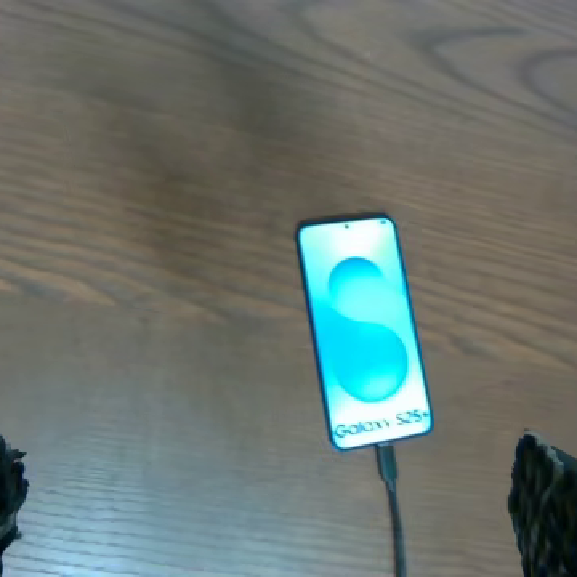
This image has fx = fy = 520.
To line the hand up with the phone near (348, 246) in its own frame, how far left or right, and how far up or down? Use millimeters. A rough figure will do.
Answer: You'd move 55 mm right and 64 mm down.
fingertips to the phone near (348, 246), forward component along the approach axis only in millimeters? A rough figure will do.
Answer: Approx. 276 mm.
